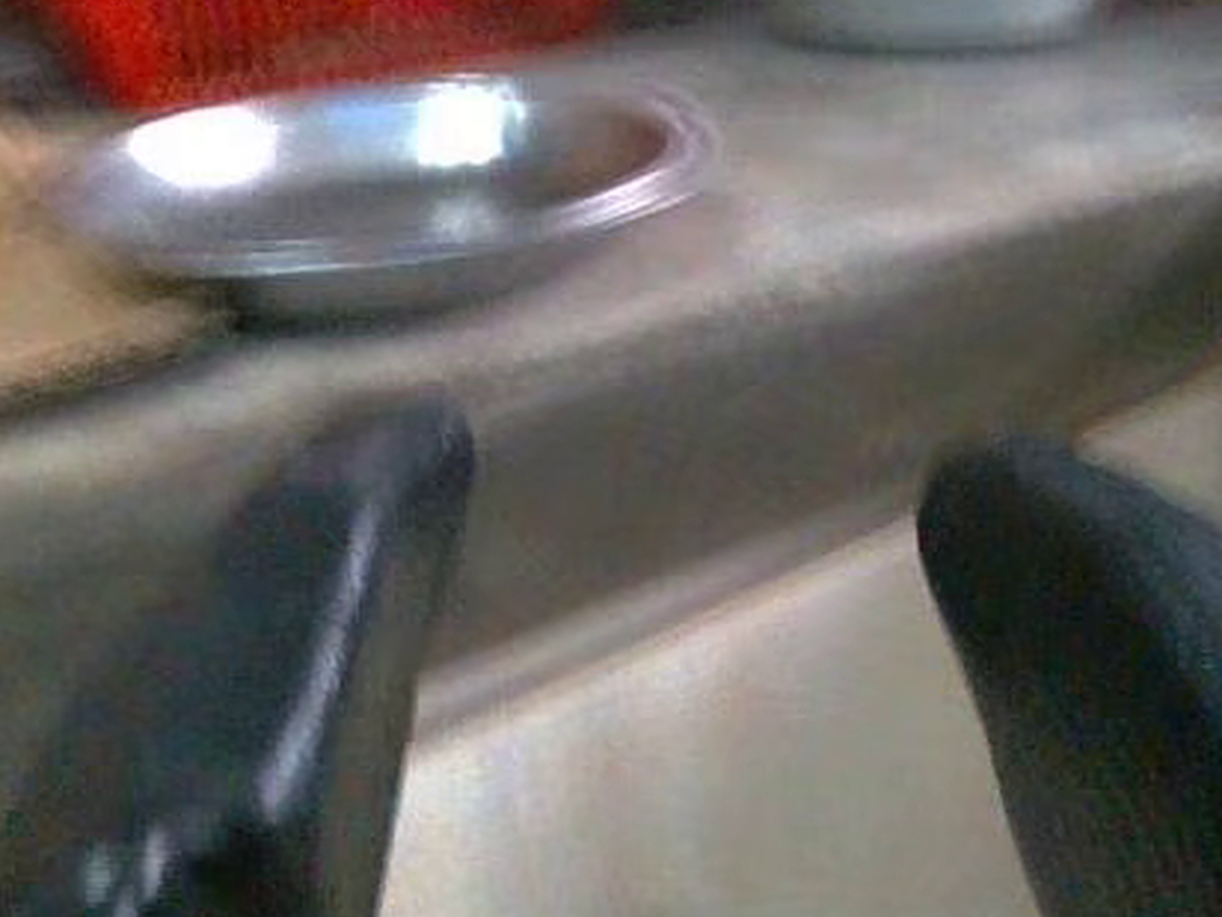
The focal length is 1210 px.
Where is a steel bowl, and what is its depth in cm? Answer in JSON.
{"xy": [440, 191], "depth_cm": 38.4}
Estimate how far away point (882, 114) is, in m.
0.486
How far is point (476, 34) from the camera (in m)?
0.620
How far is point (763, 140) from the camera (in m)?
0.450
